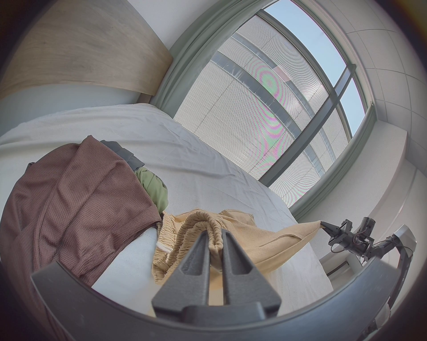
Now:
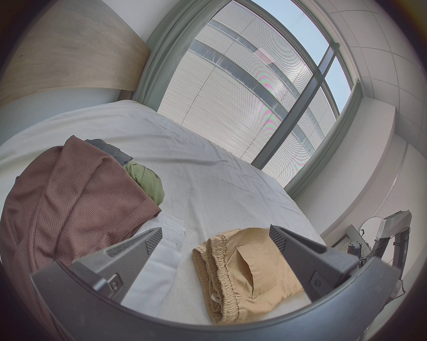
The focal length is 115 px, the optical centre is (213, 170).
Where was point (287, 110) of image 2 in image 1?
[300, 128]
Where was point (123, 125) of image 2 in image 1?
[138, 129]
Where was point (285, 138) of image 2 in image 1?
[296, 156]
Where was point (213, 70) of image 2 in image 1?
[231, 82]
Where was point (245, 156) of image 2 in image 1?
[254, 171]
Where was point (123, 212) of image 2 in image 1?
[129, 216]
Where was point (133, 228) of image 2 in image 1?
[136, 232]
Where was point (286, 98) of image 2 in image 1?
[300, 116]
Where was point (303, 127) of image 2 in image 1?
[315, 147]
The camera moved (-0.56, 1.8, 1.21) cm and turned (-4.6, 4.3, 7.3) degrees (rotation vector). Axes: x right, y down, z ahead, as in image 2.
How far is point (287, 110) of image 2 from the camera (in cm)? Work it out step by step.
Same point in image 1: (300, 128)
Lens distortion: too large to triangulate
Depth by eye ≈ 120.8 cm
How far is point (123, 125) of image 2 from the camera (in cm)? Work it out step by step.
Same point in image 1: (138, 129)
Lens distortion: too large to triangulate
Depth by eye ≈ 40.8 cm
